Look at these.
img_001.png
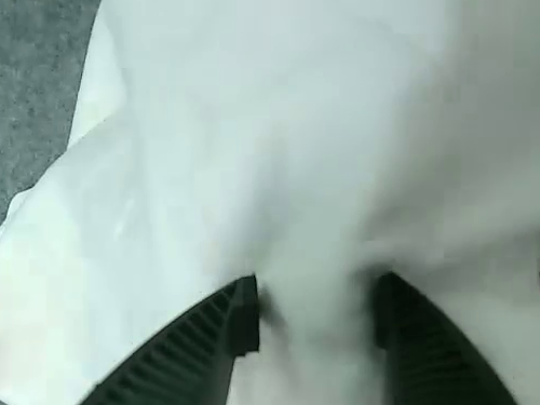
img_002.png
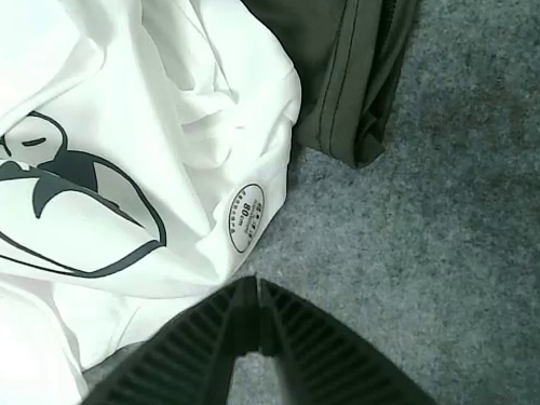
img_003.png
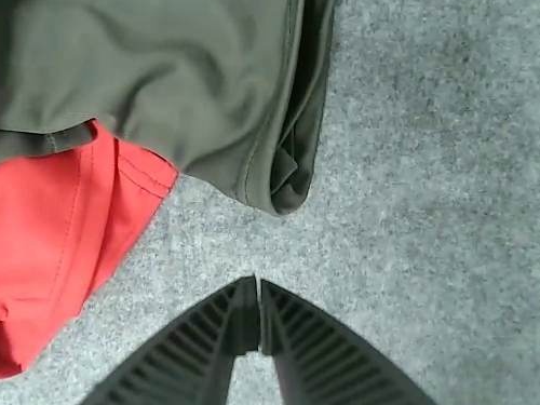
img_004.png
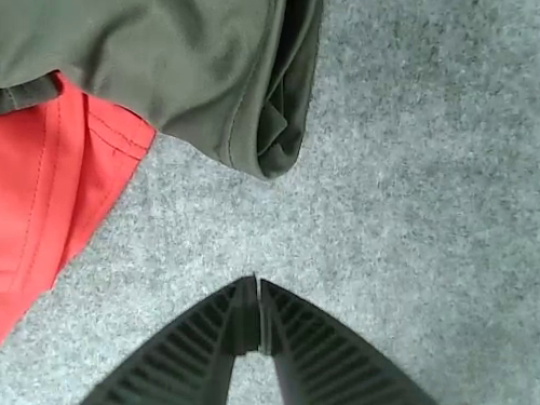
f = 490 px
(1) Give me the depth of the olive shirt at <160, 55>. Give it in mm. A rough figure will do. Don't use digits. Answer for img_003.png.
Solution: Two hundred nineteen millimetres
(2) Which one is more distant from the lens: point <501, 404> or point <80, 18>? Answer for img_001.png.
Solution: Point <80, 18>
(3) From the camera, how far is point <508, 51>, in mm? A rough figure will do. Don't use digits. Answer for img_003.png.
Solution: Two hundred thirty-one millimetres
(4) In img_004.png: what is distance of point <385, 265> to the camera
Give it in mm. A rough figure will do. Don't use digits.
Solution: Two hundred thirty-six millimetres
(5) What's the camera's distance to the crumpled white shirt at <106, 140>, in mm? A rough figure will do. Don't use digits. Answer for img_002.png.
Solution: Two hundred twenty-eight millimetres
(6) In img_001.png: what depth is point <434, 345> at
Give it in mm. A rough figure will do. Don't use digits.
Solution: One hundred millimetres
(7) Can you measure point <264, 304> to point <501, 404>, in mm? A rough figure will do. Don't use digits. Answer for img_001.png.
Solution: Sixty-nine millimetres
